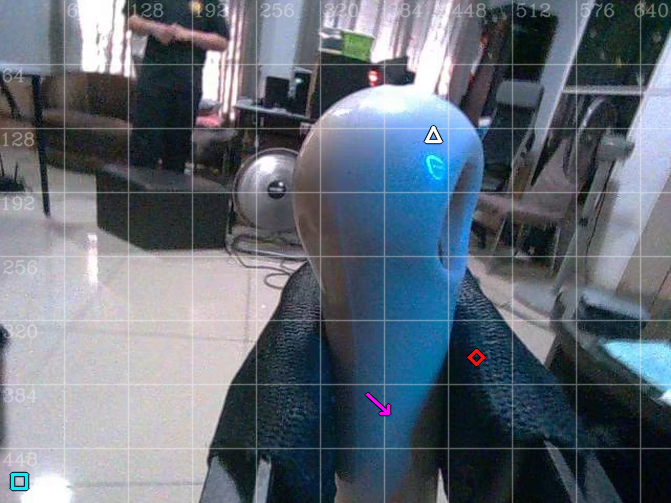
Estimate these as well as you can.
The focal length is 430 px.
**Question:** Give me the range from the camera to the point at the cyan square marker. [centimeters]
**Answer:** 80.4 centimeters

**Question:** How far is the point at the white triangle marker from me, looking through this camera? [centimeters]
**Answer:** 6.1 centimeters

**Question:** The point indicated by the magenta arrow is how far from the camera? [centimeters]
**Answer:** 6.5 centimeters

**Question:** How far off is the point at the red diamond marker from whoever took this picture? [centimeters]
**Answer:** 6.7 centimeters

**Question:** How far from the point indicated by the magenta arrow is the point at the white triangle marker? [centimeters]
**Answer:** 4.2 centimeters

